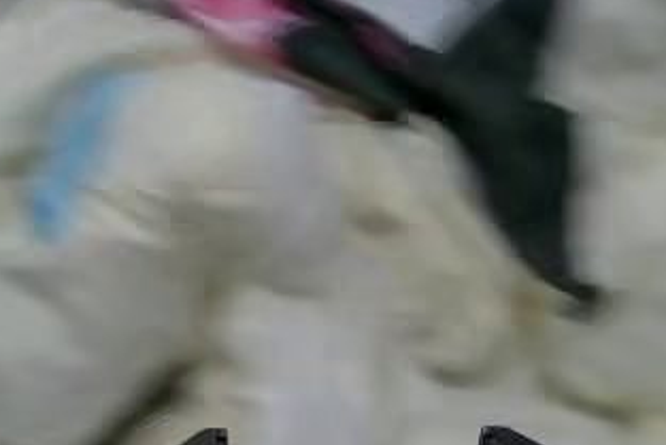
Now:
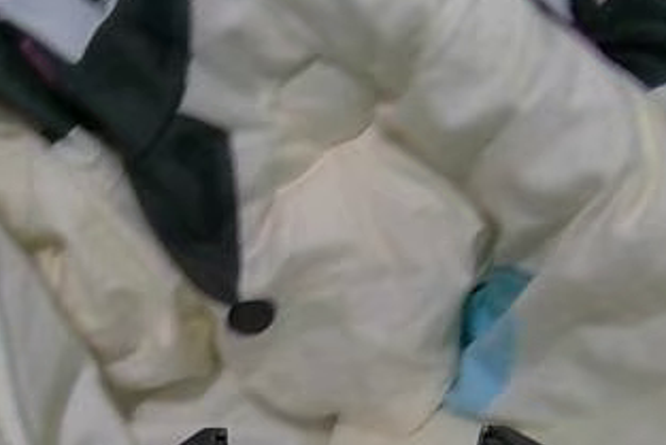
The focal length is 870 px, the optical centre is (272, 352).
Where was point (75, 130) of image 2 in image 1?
[413, 116]
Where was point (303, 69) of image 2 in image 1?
[665, 59]
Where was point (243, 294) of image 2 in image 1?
[574, 282]
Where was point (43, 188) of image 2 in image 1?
[383, 171]
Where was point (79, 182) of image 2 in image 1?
[419, 165]
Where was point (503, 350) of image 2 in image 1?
out of view
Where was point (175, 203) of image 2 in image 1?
[518, 189]
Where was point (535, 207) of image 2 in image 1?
out of view
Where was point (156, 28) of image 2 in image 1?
[523, 19]
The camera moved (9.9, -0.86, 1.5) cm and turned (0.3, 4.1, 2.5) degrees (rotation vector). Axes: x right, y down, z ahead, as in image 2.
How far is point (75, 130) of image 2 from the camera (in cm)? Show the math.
Match in image 1: (413, 116)
Lens distortion: small
With the camera's turn undone = (413, 116) rotated by (-0.3, -4.1, -2.5) degrees = (339, 118)
Parallax in x = 339 - 75 = 264 px
Pixels from centre = 339 - 272 = 67 px
Depth = (focal length * move right - pixels from centre * move ahead) / parallax = (870 * 9.9 - 67 * 1.5) / 264 = (8613 - 100.5) / 264 = 8512.5 / 264 = 32.2 cm
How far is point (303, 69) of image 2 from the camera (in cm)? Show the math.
Match in image 1: (665, 59)
Lens distortion: small
With the camera's turn undone = (665, 59) rotated by (-0.3, -4.1, -2.5) degrees = (579, 57)
Parallax in x = 579 - 303 = 276 px
Pixels from centre = 579 - 272 = 307 px
Depth = (focal length * move right - pixels from centre * move ahead) / parallax = (870 * 9.9 - 307 * 1.5) / 276 = (8613 - 460.5) / 276 = 8152.5 / 276 = 29.5 cm
